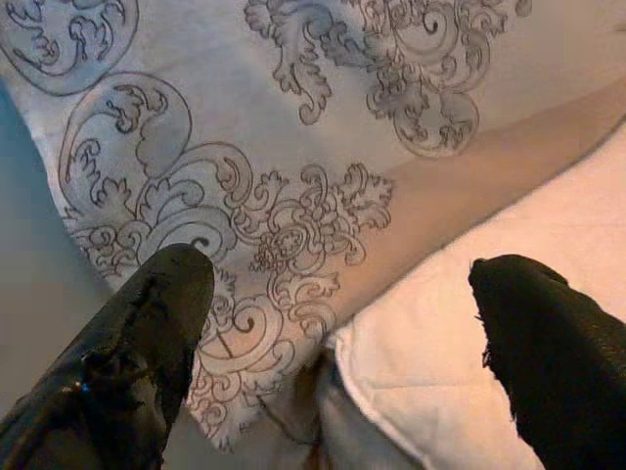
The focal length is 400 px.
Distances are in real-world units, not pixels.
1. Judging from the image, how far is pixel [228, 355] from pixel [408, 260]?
around 17.9 cm
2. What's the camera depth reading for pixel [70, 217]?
around 27.1 cm
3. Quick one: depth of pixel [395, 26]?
around 34.3 cm
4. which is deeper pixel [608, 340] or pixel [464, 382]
pixel [464, 382]
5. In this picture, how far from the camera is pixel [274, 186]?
around 33.1 cm
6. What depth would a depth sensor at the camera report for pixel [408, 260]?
around 36.7 cm
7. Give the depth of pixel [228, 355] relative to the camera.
around 32.3 cm
